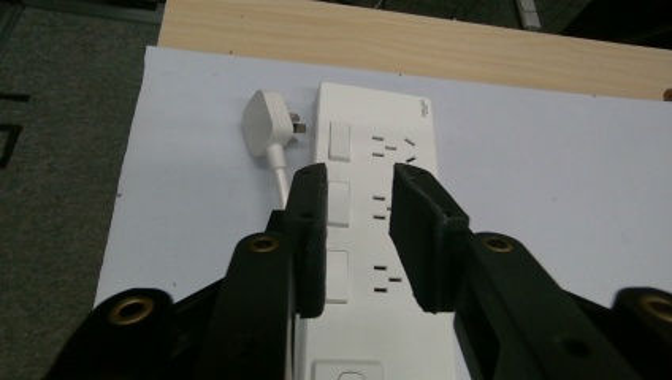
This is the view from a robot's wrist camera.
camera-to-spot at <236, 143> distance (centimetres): 24.0
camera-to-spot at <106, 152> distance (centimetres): 85.9
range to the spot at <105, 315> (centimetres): 5.9
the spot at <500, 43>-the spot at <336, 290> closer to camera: spot at <336, 290>
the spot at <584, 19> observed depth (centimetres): 121.1
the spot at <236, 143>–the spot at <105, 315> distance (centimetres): 19.1
